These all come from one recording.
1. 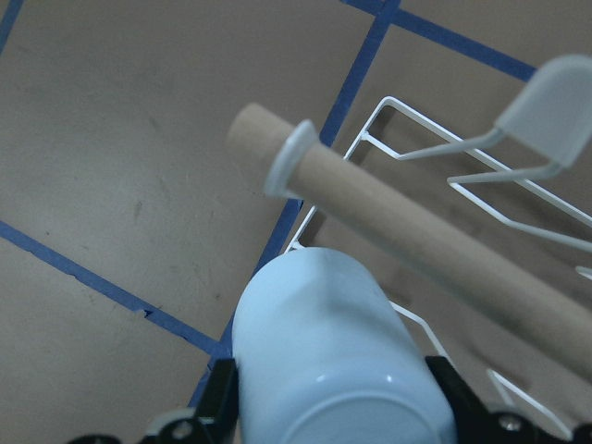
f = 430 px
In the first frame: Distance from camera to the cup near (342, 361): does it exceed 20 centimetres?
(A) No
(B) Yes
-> A
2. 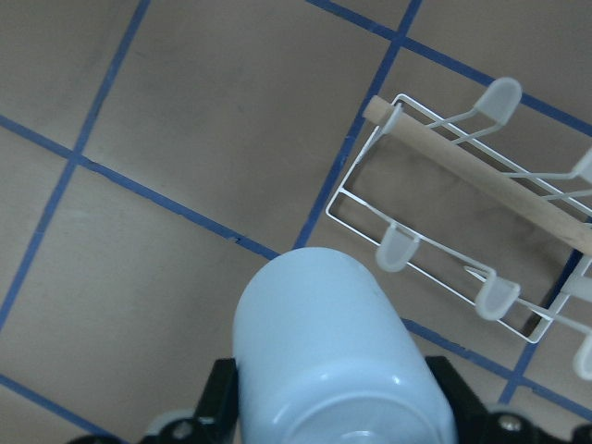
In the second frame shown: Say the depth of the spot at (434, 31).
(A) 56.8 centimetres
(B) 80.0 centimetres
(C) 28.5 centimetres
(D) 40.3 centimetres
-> D
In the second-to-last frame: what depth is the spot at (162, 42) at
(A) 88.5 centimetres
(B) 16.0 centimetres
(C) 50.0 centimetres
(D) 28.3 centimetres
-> D
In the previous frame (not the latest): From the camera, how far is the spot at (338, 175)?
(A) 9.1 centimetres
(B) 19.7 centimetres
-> B
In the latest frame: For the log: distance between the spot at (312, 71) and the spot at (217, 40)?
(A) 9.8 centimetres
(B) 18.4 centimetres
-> A
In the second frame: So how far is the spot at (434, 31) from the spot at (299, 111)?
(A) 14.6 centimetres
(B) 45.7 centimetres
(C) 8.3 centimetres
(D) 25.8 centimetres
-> A
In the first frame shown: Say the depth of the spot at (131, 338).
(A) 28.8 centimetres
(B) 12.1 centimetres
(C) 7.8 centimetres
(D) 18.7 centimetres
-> A
